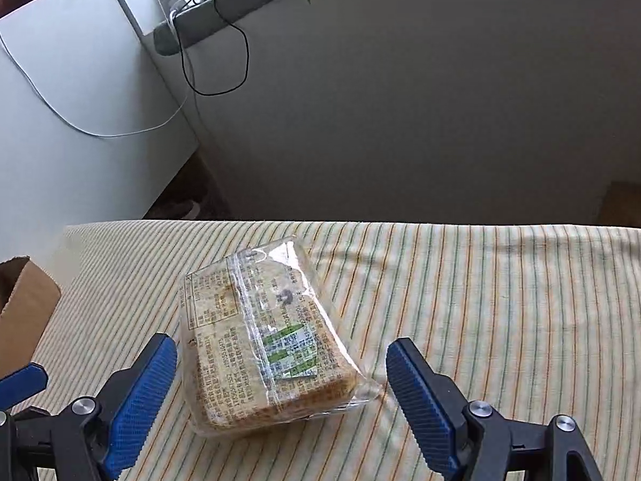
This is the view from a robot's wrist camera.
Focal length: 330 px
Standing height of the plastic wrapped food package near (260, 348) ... 42 millimetres
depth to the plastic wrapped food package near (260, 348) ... 167 millimetres
